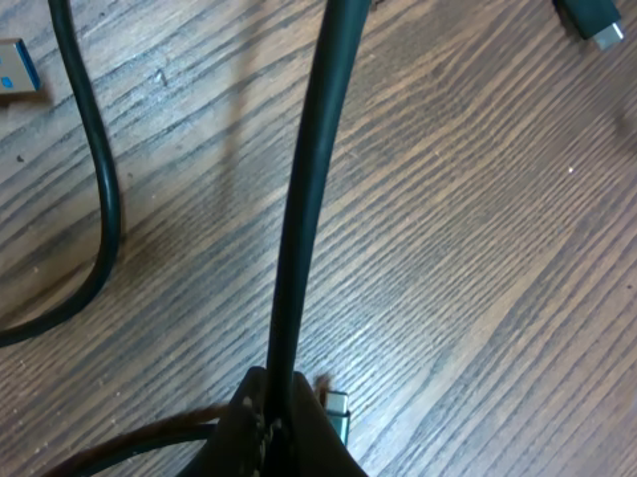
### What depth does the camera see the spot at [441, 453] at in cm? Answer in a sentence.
It's 18.1 cm away.

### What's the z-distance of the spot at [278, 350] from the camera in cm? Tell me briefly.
8.6 cm, roughly.

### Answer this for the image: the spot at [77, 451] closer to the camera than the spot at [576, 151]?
Yes.

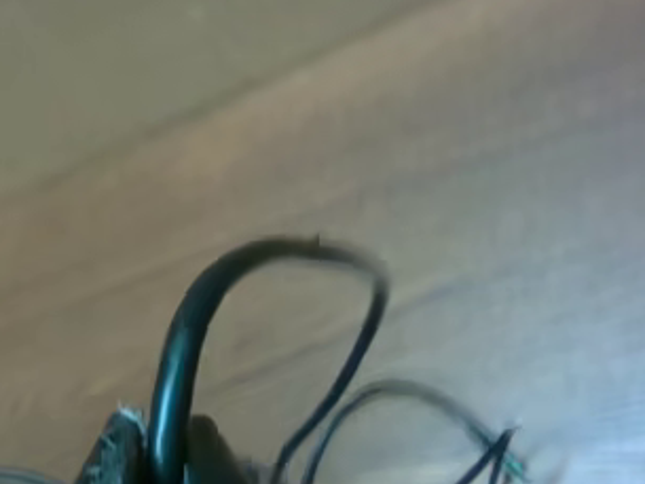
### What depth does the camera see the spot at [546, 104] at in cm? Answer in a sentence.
It's 53.9 cm away.

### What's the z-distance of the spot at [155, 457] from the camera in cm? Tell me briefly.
7.9 cm, roughly.

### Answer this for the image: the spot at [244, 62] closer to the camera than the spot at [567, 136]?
No.

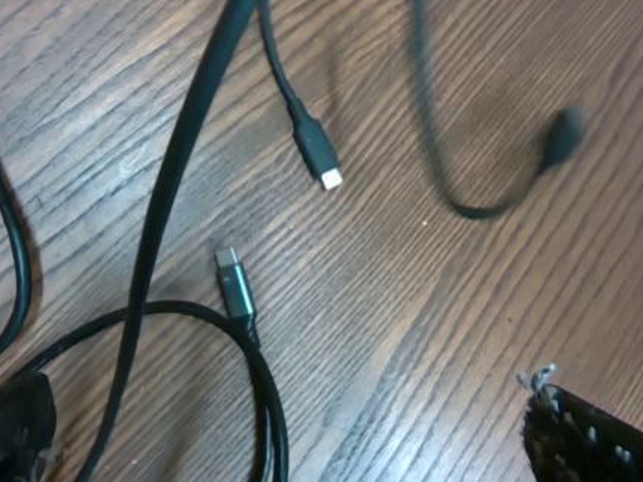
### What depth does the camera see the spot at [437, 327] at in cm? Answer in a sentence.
It's 22.7 cm away.

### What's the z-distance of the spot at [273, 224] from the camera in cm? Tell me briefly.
20.5 cm, roughly.

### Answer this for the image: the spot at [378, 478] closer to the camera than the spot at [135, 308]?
No.

